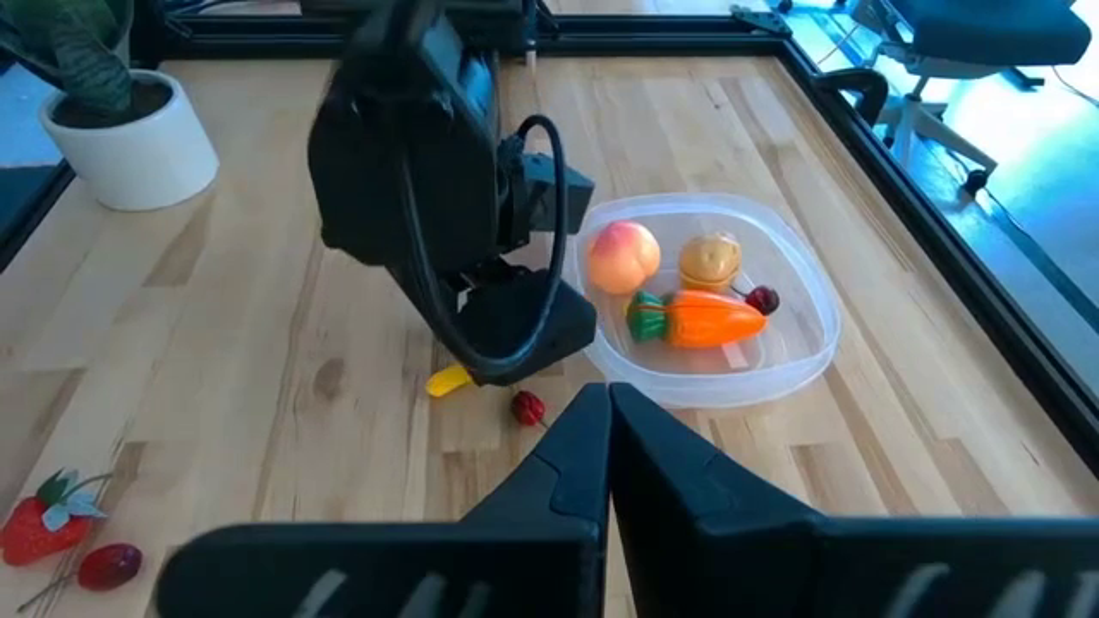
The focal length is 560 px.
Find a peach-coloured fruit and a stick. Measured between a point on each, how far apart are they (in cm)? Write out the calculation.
Peach-coloured fruit: at (622, 256), depth ≈ 39.6 cm
Stick: at (449, 381), depth ≈ 34.9 cm
Offset in the image plane ≈ 14.0 cm
Depth offset = 39.6 - 34.9 = 4.7 cm
Total distance = √(offset in the image plane² + depth offset²) = √(14.0² + 4.7²) = 14.8 cm
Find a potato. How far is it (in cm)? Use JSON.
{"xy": [708, 258], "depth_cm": 38.9}
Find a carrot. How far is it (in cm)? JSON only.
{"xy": [703, 318], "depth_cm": 36.3}
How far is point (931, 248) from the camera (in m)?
0.463
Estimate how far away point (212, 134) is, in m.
0.528
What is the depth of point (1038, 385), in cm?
37.2
